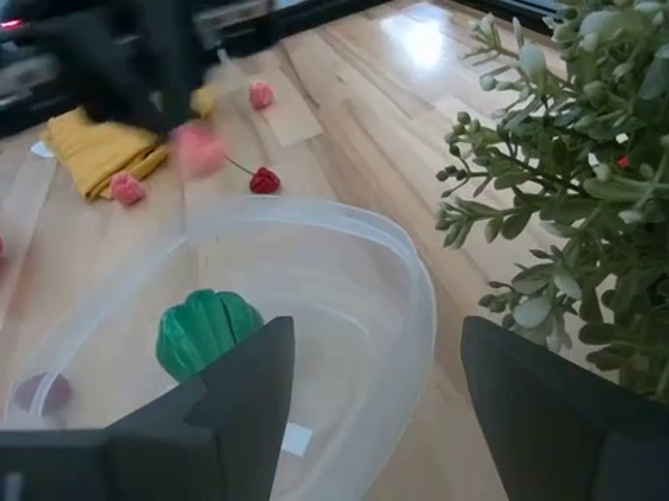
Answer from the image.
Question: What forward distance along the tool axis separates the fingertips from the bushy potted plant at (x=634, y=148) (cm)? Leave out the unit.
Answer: 0.8

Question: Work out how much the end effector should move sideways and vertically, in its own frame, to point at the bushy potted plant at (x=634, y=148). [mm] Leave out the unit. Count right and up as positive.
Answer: [+55, +42]

